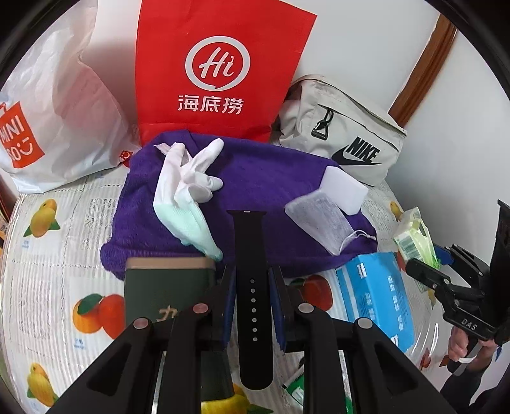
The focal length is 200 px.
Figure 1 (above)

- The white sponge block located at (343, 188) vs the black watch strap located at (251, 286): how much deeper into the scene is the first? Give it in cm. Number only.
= 18.0
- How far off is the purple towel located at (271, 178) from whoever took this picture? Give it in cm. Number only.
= 32.1
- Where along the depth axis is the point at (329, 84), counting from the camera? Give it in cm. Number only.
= 28.0
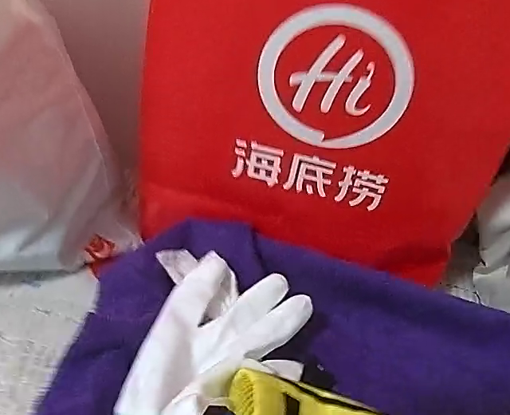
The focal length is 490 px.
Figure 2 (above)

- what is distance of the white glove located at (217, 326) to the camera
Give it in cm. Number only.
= 26.7
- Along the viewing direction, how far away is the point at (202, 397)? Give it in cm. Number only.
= 19.8
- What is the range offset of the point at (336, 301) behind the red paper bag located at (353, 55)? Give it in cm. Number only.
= 7.4
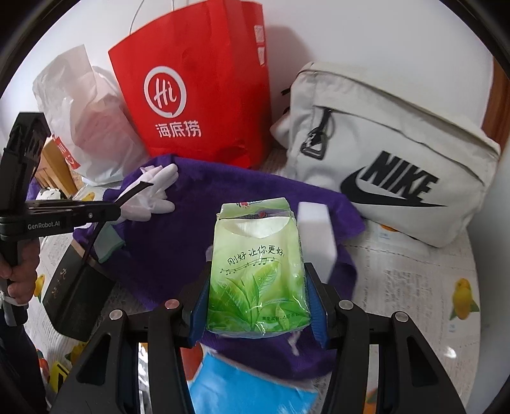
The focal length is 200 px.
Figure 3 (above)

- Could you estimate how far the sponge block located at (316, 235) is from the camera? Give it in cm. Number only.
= 15.6
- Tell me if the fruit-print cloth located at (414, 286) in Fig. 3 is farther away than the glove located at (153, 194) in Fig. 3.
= nope
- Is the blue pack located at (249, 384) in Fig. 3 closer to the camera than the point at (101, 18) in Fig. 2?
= yep
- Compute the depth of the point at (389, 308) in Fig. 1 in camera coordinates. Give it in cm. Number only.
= 18.4
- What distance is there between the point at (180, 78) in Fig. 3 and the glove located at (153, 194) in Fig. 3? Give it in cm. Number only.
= 17.0
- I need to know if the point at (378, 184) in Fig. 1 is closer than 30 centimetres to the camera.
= nope
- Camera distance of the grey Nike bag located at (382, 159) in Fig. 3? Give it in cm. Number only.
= 17.9
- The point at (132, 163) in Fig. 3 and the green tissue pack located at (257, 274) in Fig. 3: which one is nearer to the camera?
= green tissue pack located at (257, 274) in Fig. 3
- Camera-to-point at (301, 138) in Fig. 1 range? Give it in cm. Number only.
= 34.2
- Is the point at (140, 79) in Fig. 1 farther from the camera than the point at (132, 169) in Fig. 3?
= nope
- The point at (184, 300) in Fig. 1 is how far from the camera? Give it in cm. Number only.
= 13.4
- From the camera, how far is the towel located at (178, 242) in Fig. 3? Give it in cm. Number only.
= 24.1
